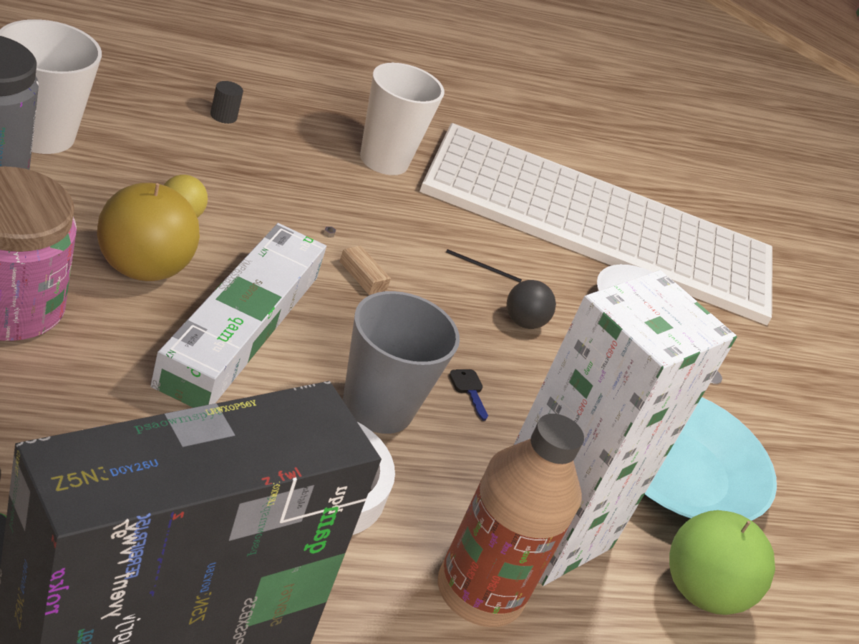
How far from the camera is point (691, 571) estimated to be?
34.04 inches

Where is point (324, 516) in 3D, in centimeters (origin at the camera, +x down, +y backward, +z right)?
(9.9, -63.4, -5.3)

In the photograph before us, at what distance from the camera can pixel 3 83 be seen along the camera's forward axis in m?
0.914

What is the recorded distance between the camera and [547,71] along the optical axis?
1.484 meters

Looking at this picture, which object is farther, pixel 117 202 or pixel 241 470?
pixel 117 202

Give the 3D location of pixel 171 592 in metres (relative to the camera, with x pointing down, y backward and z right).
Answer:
(0.132, -0.608, -0.126)

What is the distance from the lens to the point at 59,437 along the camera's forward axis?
57.5 centimetres

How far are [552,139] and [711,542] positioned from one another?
61.3 cm

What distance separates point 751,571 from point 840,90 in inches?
40.55

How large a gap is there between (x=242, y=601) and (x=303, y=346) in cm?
36.0

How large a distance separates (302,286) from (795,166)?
730mm

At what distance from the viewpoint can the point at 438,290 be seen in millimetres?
1094

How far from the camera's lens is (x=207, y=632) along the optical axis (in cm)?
65.3

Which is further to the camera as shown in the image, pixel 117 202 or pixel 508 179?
pixel 508 179

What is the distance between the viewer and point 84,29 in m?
1.253

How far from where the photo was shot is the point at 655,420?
2.597 feet

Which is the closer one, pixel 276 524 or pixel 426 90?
pixel 276 524
